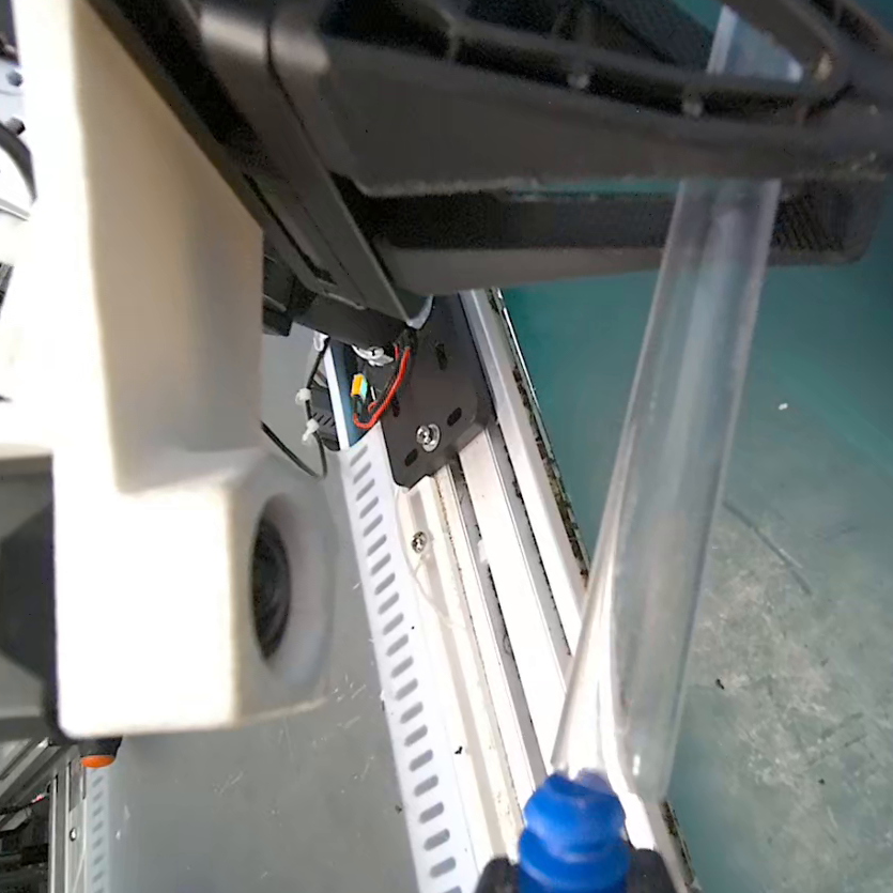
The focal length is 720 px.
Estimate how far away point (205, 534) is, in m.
0.07
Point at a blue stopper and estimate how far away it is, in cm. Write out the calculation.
Position in the image: (572, 845)
Opposite edges: (520, 889), (625, 889)
Apparent span = 625 - 520 = 105 px
Physical span ~ 1.2 cm
Distance = focal length * physical span / apparent span = 720 * 1.2 / 105 = 8.2 cm
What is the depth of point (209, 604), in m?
0.07
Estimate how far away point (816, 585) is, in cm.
23.6
